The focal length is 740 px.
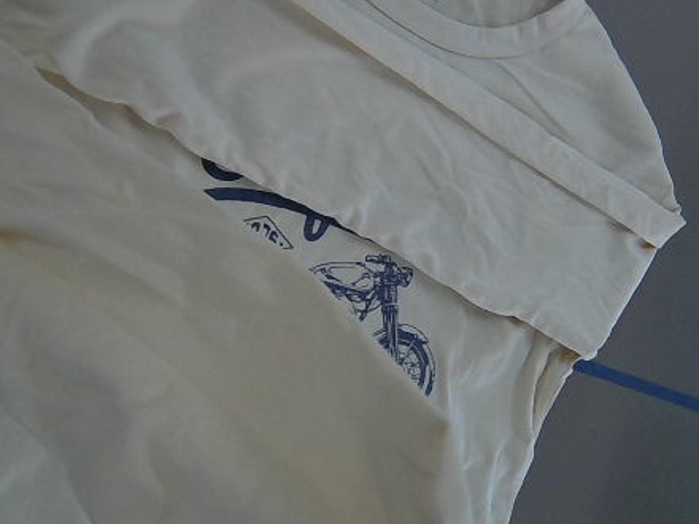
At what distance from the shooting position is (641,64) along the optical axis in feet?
1.650

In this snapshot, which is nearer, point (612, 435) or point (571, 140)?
point (571, 140)

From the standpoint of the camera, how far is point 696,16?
20.44 inches

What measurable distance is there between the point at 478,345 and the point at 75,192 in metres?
0.285

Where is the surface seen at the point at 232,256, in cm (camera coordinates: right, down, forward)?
(-3.6, -0.2, 23.0)

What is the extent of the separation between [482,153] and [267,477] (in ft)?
0.956

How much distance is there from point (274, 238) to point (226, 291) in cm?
17.7

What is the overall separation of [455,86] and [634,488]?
1.101 ft

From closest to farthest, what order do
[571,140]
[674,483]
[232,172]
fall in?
[232,172] → [571,140] → [674,483]

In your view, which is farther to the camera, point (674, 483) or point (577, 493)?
point (674, 483)

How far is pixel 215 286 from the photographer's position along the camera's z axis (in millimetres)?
230

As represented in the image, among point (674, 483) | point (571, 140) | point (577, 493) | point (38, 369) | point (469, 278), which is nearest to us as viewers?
point (38, 369)

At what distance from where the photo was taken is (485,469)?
475 millimetres

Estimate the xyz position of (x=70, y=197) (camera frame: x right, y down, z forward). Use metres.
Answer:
(-0.090, -0.021, 0.246)

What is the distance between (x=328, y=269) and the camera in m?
0.419

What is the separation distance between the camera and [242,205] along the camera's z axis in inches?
15.56

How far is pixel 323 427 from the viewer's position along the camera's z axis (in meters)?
0.213

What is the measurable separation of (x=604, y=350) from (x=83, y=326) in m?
0.395

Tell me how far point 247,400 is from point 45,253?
7.9 centimetres

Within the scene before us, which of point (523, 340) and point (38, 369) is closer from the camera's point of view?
point (38, 369)

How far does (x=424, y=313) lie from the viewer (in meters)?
0.447

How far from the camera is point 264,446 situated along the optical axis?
21.4 centimetres

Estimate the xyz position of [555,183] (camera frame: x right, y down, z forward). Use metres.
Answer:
(0.134, -0.051, 0.474)
